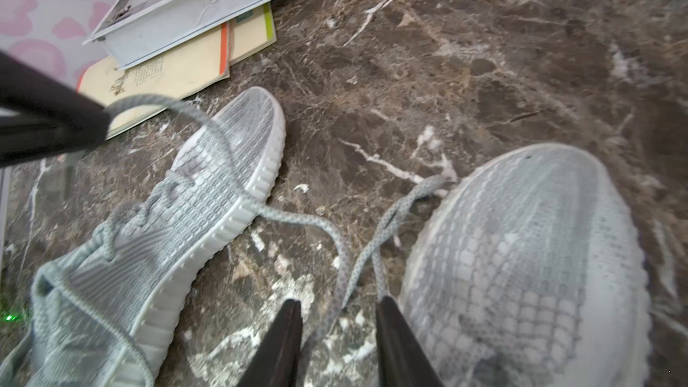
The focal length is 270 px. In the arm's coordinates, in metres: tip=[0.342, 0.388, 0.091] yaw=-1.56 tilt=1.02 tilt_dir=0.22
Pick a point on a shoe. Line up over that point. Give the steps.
Shoe: at (108, 294)
Spot straight below the gripper: (375, 319)
Offset right in the image ≈ -0.144 m
Offset up in the image ≈ 0.010 m
Image right, in the arm's axes = (cos(yaw), sin(yaw)) = (cos(-1.56), sin(-1.56)) = (0.011, -1.000)
Image up, in the arm's axes = (-sin(yaw), cos(yaw)) = (1.000, 0.011)
Move = offset right * image right + offset up * image up = -0.144 * (0.011, -1.000) + 0.010 * (1.000, 0.011) = (0.008, 0.144) m
Target = tip + move = (0.342, 0.388) + (0.008, 0.144) = (0.350, 0.532) m
Length of the move = sqrt(0.008^2 + 0.144^2) = 0.144 m
Lined up to begin with (within 0.02 m)? 0.144 >= 0.02, so no
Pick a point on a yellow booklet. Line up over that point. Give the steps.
Yellow booklet: at (192, 65)
Spot straight below the gripper: (375, 319)
Offset right in the image ≈ -0.198 m
Offset up in the image ≈ 0.246 m
Image right, in the arm's axes = (cos(yaw), sin(yaw)) = (cos(-1.56), sin(-1.56)) = (0.011, -1.000)
Image up, in the arm's axes = (-sin(yaw), cos(yaw)) = (1.000, 0.011)
Move = offset right * image right + offset up * image up = -0.198 * (0.011, -1.000) + 0.246 * (1.000, 0.011) = (0.244, 0.201) m
Target = tip + move = (0.342, 0.388) + (0.244, 0.201) = (0.586, 0.589) m
Length of the move = sqrt(0.244^2 + 0.201^2) = 0.316 m
Lined up to begin with (within 0.02 m)? 0.316 >= 0.02, so no
